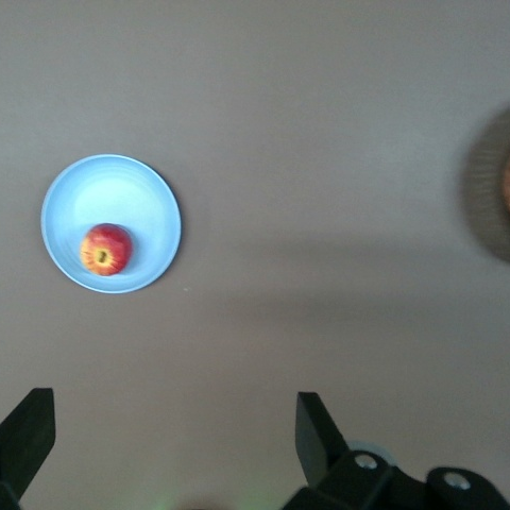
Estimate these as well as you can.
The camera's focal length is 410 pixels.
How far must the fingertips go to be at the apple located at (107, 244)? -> 41.8 centimeters
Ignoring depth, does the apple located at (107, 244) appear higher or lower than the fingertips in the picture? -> higher
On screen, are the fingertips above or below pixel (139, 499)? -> above
